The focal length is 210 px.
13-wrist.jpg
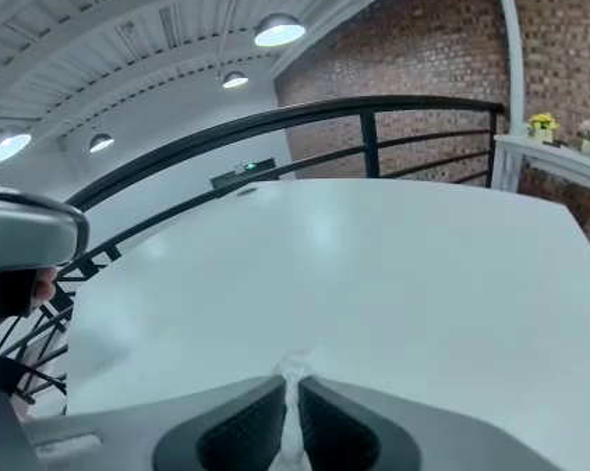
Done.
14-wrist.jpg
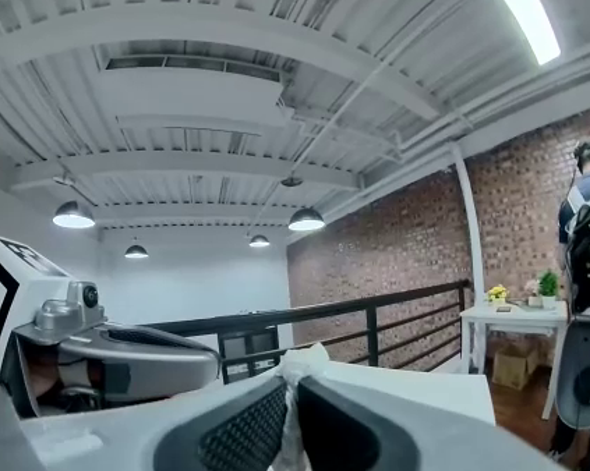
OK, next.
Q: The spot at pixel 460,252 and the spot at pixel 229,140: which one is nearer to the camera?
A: the spot at pixel 460,252
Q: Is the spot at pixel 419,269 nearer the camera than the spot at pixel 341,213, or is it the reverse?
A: the spot at pixel 419,269
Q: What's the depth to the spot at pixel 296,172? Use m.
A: 3.25 m
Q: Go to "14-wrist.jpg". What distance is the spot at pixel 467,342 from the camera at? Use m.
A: 1.27 m
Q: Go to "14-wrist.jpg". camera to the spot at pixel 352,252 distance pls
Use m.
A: 3.97 m
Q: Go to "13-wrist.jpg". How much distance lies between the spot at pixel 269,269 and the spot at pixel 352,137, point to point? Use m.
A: 3.81 m
